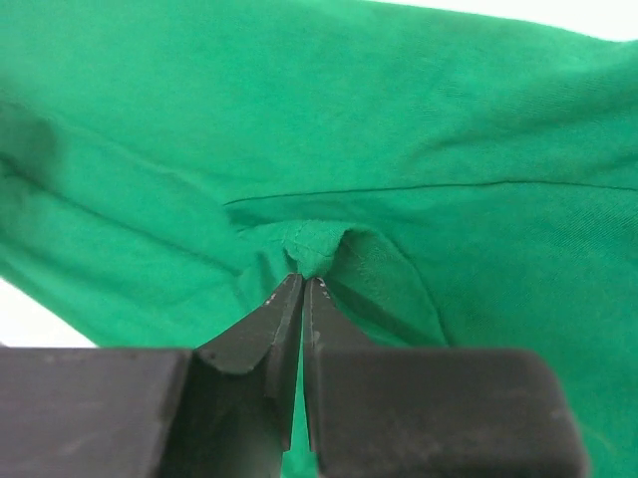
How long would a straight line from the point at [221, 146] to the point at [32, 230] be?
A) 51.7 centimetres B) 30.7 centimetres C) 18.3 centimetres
C) 18.3 centimetres
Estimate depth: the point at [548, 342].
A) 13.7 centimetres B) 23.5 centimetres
A) 13.7 centimetres
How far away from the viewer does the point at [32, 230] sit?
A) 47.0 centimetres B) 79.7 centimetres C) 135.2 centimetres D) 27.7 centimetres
D) 27.7 centimetres
